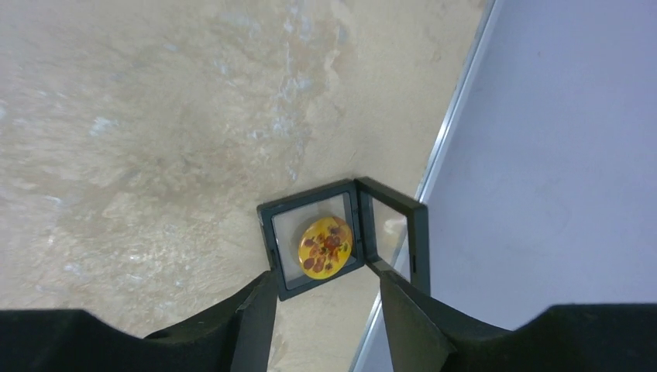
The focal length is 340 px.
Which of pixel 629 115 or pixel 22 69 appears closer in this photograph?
pixel 22 69

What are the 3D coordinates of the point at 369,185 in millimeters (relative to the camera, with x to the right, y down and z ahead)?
(23, -3, 219)

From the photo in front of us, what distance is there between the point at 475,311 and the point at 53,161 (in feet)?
0.960

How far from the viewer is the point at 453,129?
29.7cm

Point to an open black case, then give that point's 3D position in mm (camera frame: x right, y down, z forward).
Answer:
(306, 195), at (-18, 3, 222)

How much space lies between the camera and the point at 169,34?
16.7 centimetres

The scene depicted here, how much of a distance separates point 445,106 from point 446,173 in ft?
0.245

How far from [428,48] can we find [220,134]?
0.536ft

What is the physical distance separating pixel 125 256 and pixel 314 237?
0.358ft

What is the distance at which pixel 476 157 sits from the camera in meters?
0.304

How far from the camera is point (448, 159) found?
1.061ft

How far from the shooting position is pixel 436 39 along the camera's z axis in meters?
0.249

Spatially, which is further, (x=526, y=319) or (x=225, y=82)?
(x=526, y=319)

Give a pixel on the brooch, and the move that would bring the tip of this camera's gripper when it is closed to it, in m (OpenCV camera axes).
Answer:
(326, 246), offset (-0.003, 0.002, 0.082)

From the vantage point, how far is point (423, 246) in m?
0.188

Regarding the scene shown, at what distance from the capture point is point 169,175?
18.4 centimetres

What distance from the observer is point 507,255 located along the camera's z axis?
0.854ft

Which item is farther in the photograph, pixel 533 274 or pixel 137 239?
pixel 533 274

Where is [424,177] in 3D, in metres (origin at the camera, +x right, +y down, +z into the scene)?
(0.075, -0.011, 0.280)
